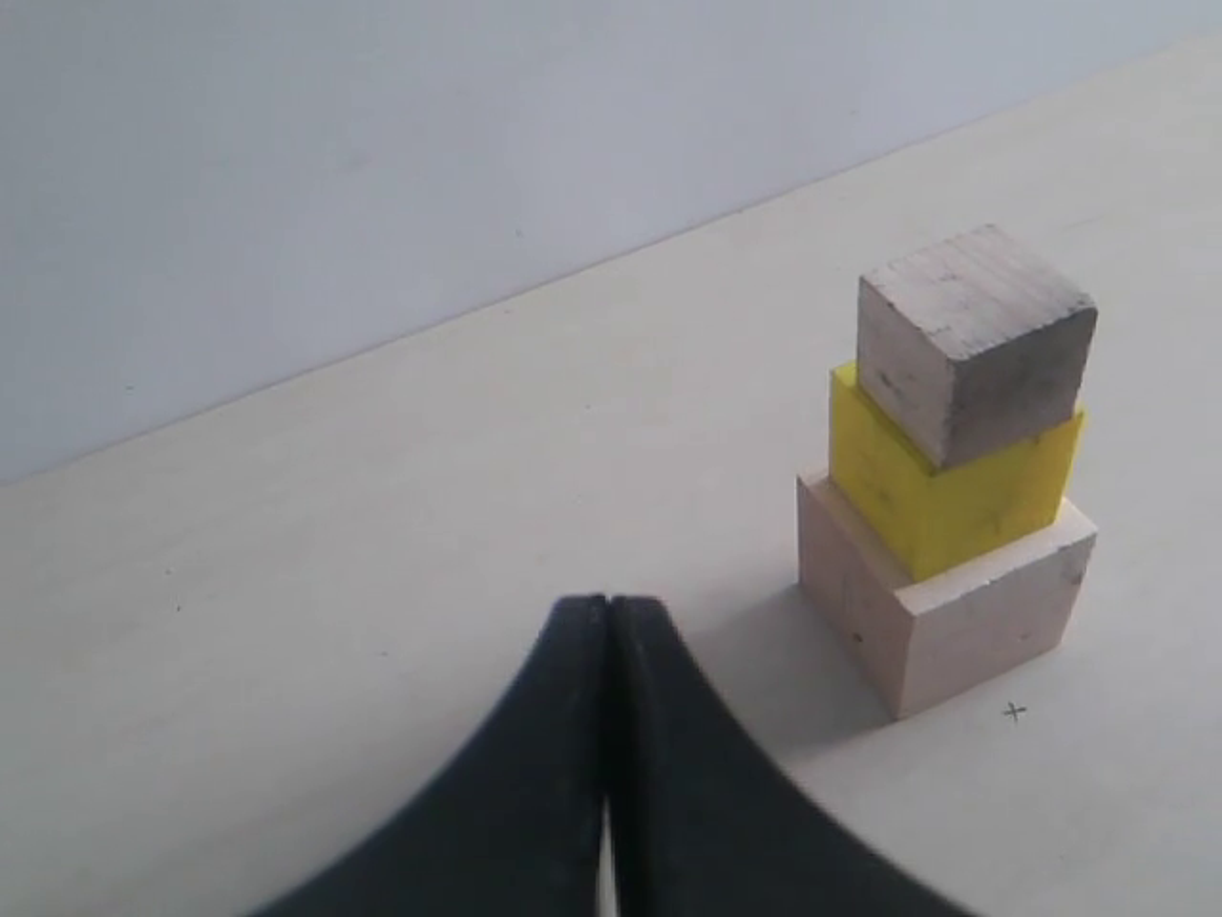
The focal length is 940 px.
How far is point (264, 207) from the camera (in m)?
0.533
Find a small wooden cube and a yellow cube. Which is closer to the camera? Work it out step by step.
Small wooden cube: at (974, 333), depth ≈ 27.7 cm
Yellow cube: at (936, 516), depth ≈ 32.3 cm
Compare the depths: 27.7 < 32.3
Closer: small wooden cube
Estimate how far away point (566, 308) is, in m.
0.619
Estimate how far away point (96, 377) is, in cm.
55.8
